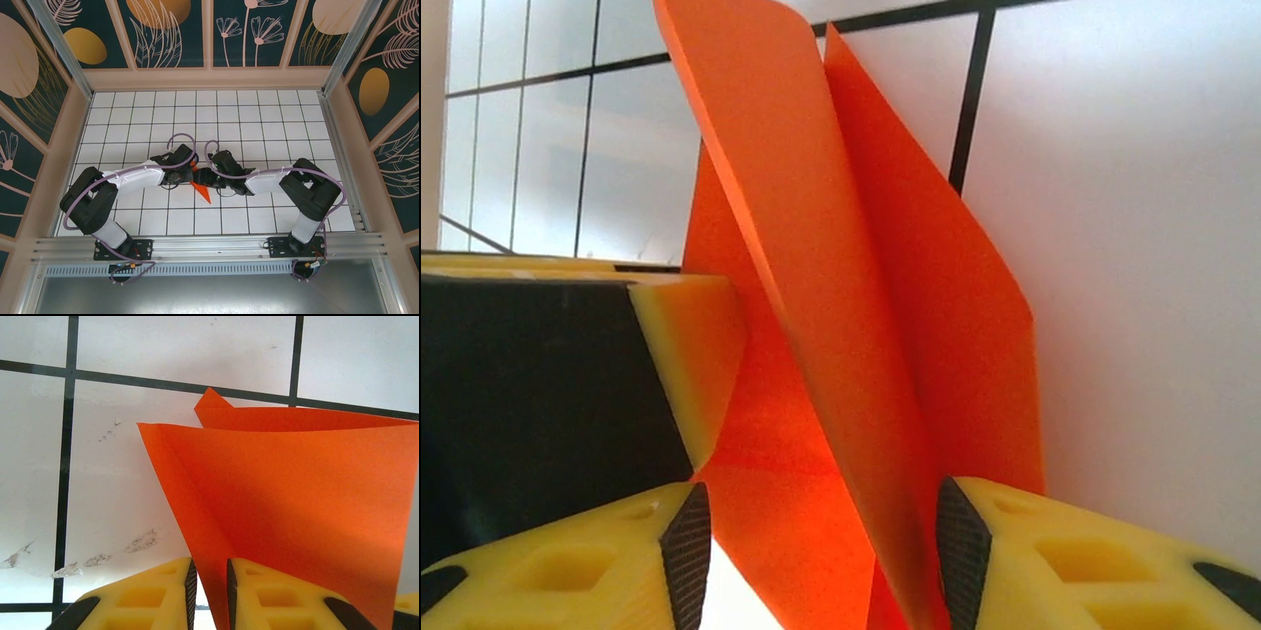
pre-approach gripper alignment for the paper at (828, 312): right: 0 cm, then up: 3 cm
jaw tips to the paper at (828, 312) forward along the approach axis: 2 cm
